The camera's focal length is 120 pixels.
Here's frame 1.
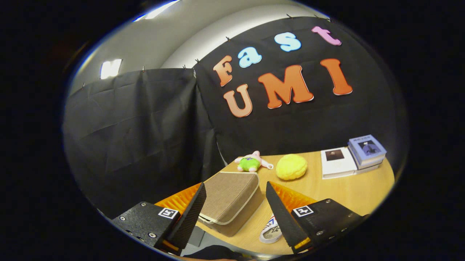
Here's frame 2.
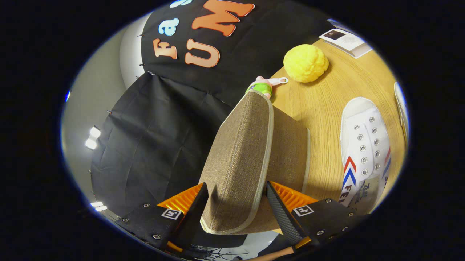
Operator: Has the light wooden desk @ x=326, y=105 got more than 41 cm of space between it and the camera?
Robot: no
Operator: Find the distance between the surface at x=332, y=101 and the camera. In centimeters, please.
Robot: 20 cm.
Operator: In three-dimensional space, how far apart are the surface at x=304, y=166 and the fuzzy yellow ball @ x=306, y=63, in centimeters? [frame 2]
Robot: My estimate is 29 cm.
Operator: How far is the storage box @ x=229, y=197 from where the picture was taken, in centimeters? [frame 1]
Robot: 30 cm, roughly.
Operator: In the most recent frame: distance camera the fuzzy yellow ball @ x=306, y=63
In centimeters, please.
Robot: Maybe 21 cm.
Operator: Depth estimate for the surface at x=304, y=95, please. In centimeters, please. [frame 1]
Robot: Estimated at 68 cm.
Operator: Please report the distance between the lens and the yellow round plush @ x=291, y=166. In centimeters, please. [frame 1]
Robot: Estimated at 47 cm.
